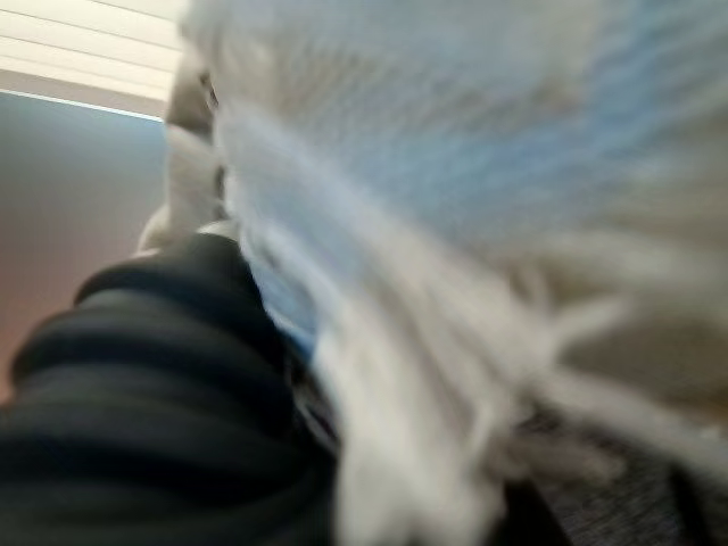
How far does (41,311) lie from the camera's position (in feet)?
1.86

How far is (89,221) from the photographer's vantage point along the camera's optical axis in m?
0.59

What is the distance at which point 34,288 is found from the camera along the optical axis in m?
0.57

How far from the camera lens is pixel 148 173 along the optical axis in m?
0.62

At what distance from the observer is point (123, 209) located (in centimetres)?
60.1

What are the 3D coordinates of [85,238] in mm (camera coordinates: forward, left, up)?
(585, 408, 21)

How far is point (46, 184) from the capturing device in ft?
1.89

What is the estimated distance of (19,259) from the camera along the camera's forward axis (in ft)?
1.85

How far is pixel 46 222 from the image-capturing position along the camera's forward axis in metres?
0.57

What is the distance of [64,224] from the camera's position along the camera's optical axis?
57.9 cm
